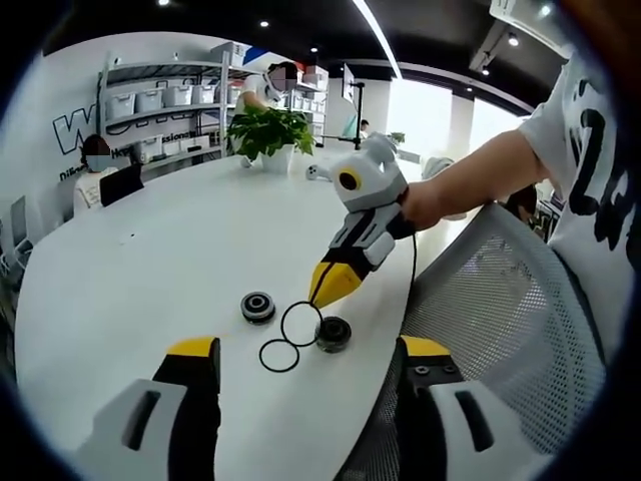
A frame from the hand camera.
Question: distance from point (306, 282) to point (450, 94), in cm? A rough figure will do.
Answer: 567 centimetres

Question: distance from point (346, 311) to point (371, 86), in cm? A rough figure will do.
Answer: 578 centimetres

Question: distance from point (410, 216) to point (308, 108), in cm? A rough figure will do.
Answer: 421 centimetres

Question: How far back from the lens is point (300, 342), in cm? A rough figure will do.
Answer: 23 centimetres

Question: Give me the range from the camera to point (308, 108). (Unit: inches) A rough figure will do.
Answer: 139 inches

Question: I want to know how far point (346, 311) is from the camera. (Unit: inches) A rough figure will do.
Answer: 11 inches

